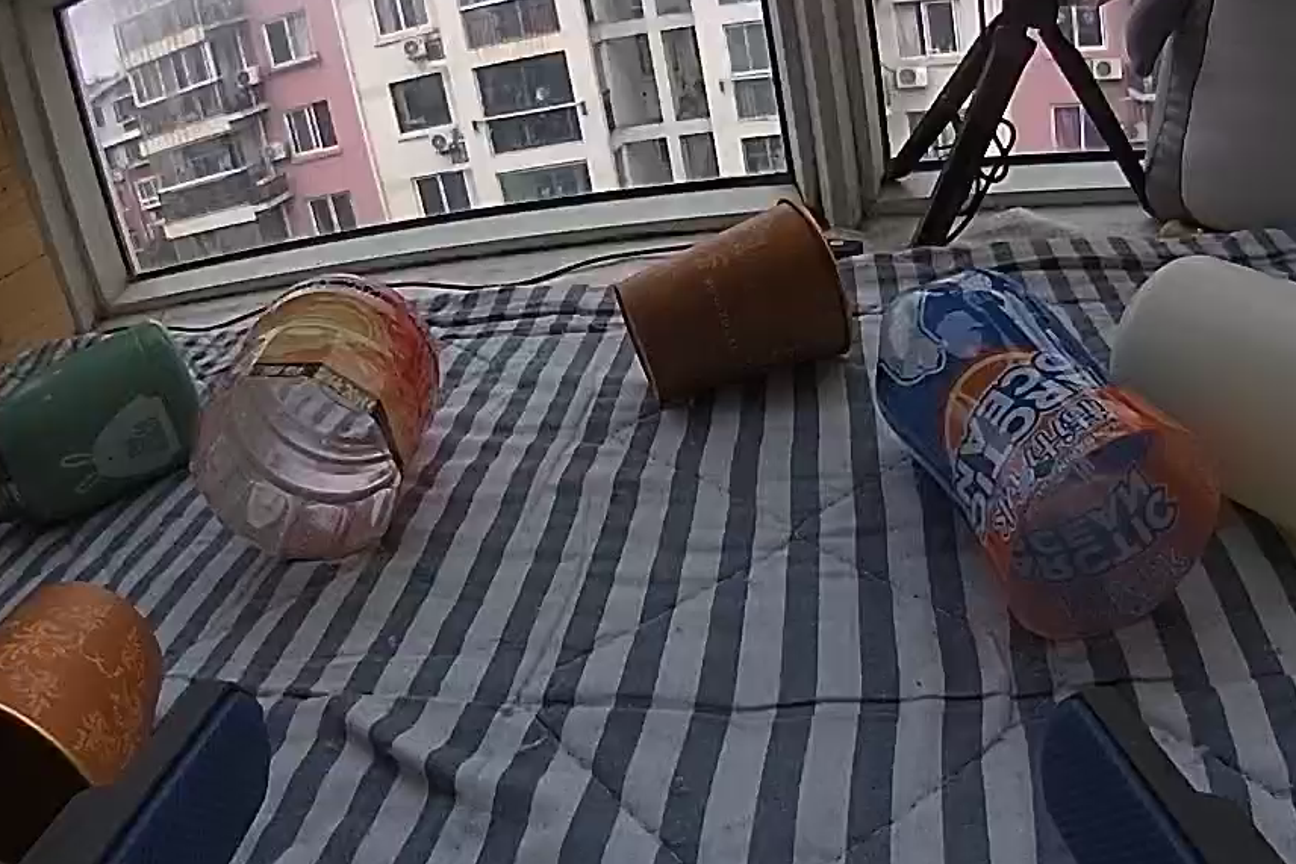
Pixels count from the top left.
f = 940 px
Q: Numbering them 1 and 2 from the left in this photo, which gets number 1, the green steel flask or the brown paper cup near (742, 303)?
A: the green steel flask
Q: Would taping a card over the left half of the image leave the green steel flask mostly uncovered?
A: no
